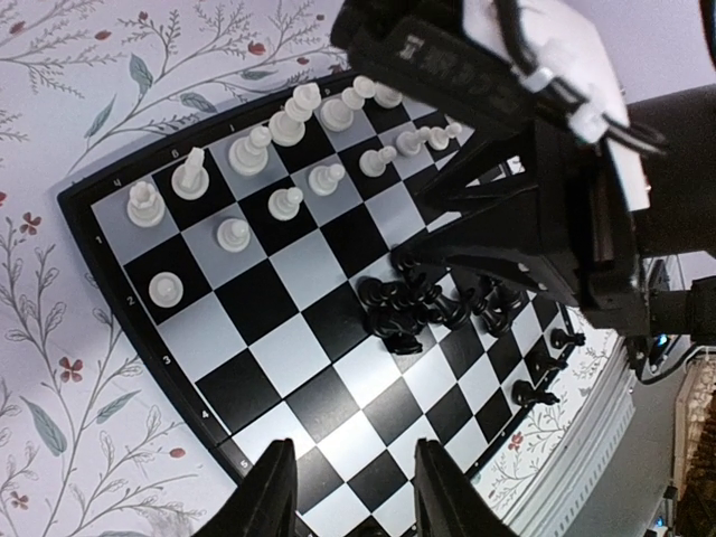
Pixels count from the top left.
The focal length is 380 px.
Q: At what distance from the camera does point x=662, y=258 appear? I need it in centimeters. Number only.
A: 48.2
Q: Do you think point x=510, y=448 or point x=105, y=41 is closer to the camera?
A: point x=105, y=41
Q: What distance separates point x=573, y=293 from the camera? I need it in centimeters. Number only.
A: 12.9
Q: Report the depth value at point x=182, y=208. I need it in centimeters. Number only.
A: 16.6
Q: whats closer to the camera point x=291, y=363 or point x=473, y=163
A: point x=473, y=163
